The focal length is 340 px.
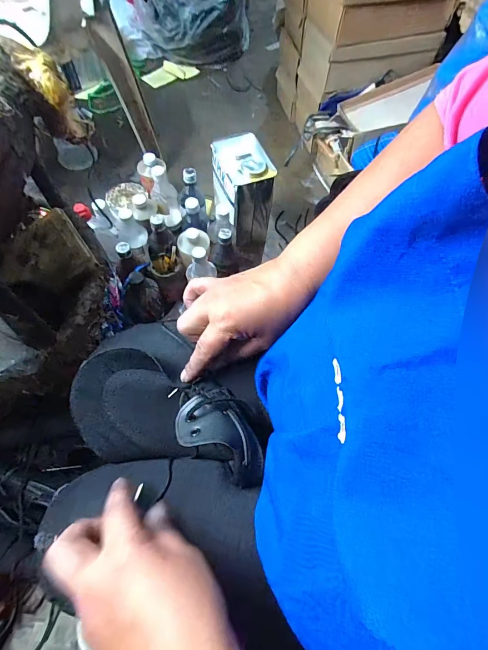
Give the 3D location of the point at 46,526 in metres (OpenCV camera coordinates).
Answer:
(-0.170, 0.175, 0.297)

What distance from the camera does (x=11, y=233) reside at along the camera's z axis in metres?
0.567

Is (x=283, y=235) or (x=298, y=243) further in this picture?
(x=283, y=235)

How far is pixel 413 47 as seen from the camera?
2.960 feet

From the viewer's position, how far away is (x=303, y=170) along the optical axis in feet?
3.580

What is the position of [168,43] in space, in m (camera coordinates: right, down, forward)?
(-0.267, -1.000, 1.218)

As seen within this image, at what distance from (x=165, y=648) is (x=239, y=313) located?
0.209m

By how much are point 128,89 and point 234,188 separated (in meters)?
0.380

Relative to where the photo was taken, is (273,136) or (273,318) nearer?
(273,318)

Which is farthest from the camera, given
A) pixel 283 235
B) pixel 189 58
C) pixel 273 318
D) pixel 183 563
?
pixel 189 58

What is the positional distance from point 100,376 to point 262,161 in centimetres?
63.7

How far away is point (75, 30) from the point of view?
0.654 meters

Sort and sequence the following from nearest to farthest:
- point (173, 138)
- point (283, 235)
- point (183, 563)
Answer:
point (183, 563), point (283, 235), point (173, 138)

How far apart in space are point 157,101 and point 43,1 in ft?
1.415

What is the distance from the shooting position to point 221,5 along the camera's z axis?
1195mm

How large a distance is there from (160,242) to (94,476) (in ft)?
1.826

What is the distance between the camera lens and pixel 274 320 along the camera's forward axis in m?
0.295

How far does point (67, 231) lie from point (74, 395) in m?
0.305

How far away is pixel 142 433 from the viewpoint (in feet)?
1.102

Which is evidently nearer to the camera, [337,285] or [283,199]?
[337,285]

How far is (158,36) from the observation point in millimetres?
1212

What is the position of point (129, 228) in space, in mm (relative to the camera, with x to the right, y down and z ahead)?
(-263, -223, 790)

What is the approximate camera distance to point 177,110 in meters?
1.155
